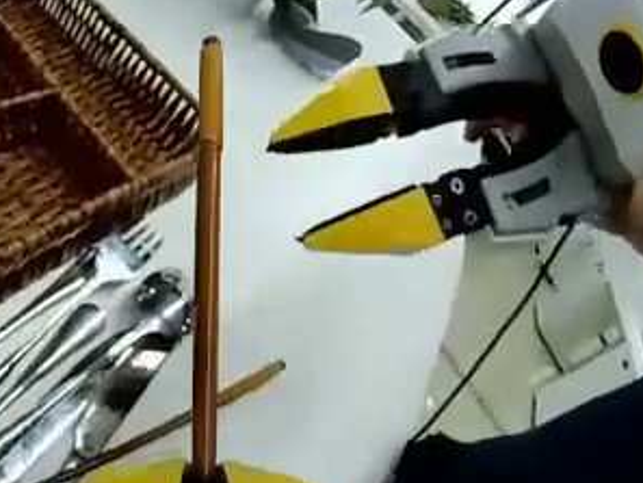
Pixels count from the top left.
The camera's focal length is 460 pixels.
Q: Looking at this photo, what's the depth of the spot at 488,304? Use a full sentence.
A: In camera coordinates, the spot at 488,304 has a depth of 2.495 m.
Q: So how far away from us is the spot at 371,460 in this picture? Use a full sentence.
A: The spot at 371,460 is at a depth of 0.318 m.
Q: What's the distance to the spot at 44,373 from the camera position? Use a full sentence.
A: The spot at 44,373 lies at roughly 0.187 m from the camera.
Q: I want to know how far the spot at 278,135 is from the camera. Use a full sentence.
A: In camera coordinates, the spot at 278,135 has a depth of 0.161 m.
